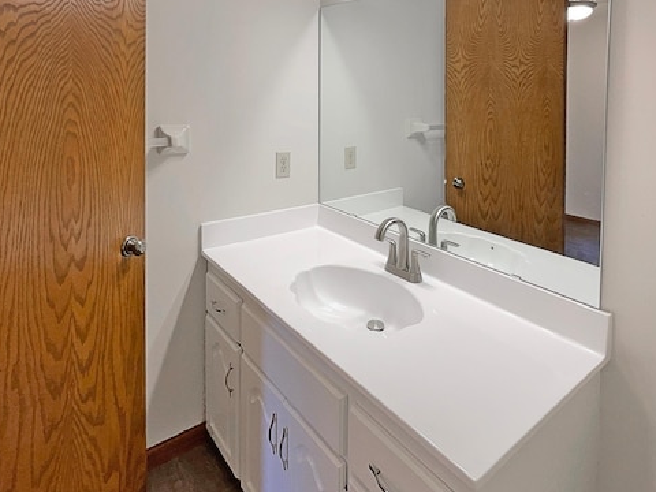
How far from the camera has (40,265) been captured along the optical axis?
4.14 feet

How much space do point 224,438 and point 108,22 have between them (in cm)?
135

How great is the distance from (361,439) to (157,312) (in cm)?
107

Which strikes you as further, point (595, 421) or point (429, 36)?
point (429, 36)

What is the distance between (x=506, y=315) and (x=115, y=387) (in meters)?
1.12

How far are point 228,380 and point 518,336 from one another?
985 mm

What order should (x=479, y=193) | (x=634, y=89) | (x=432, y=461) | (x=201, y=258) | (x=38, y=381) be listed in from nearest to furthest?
(x=432, y=461) < (x=634, y=89) < (x=38, y=381) < (x=479, y=193) < (x=201, y=258)

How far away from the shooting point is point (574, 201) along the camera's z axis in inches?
48.5

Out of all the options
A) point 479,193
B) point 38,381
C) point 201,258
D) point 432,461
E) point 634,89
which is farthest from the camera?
point 201,258

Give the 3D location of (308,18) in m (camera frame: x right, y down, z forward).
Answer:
(-0.08, -0.90, 2.05)

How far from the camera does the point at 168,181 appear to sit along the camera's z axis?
6.02 ft

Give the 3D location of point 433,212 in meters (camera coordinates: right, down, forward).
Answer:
(0.35, -0.11, 1.67)

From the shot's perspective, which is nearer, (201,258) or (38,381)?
(38,381)

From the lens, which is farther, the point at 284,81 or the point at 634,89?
the point at 284,81

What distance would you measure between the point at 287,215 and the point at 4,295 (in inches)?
43.7

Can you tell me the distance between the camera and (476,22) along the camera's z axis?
1.48 meters

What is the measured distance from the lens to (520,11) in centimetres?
133

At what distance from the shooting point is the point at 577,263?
4.04 ft

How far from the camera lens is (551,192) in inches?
51.4

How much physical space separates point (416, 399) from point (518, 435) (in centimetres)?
19

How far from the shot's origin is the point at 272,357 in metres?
1.45

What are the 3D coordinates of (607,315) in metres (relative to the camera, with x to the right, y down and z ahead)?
(0.64, 0.16, 1.15)

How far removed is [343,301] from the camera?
69.0 inches
